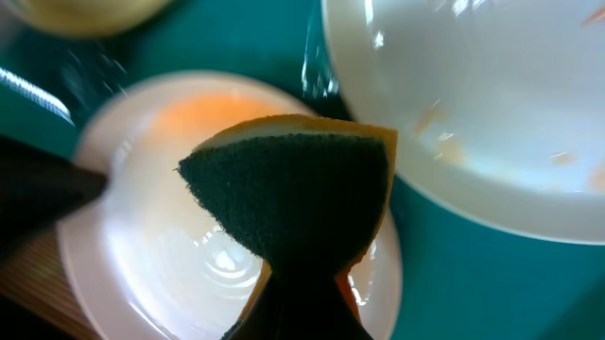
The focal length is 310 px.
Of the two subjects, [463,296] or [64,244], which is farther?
[64,244]

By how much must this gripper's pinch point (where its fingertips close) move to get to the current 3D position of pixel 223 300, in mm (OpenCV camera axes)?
(-46, 45, 90)

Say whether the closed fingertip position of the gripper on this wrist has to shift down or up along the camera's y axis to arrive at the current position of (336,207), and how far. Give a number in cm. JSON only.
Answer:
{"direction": "up", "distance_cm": 2.6}

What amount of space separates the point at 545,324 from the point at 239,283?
16.0cm

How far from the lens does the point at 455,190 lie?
0.14 m

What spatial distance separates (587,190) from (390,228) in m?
0.08

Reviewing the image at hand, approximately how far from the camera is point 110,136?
0.556 feet

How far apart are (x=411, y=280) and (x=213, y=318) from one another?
0.397 feet

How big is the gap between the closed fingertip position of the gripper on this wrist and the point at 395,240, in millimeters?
79

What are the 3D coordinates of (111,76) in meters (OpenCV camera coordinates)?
(-0.107, -0.053, 0.172)

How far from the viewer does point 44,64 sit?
182mm

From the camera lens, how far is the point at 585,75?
0.12 m

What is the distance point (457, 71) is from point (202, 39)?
4.68 inches

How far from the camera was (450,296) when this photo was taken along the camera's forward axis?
160 millimetres

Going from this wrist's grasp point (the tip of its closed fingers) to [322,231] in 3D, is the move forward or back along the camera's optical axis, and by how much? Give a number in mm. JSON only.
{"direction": "back", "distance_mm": 20}

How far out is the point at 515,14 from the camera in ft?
0.38

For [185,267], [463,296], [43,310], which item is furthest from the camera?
[43,310]

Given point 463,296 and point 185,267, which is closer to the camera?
point 463,296

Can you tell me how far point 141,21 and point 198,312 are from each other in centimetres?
17.1

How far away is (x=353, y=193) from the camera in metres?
0.07

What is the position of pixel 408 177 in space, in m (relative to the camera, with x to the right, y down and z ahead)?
(0.050, 0.004, 0.141)

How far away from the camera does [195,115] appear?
15.8cm

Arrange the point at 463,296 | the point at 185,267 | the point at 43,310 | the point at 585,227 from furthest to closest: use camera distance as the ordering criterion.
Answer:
the point at 43,310
the point at 185,267
the point at 463,296
the point at 585,227

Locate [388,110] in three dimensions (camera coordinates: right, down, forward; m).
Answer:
(0.039, -0.026, 0.136)

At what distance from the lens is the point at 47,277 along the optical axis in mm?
247

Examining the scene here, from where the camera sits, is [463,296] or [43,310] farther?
[43,310]

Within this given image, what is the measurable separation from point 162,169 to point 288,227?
12.3cm
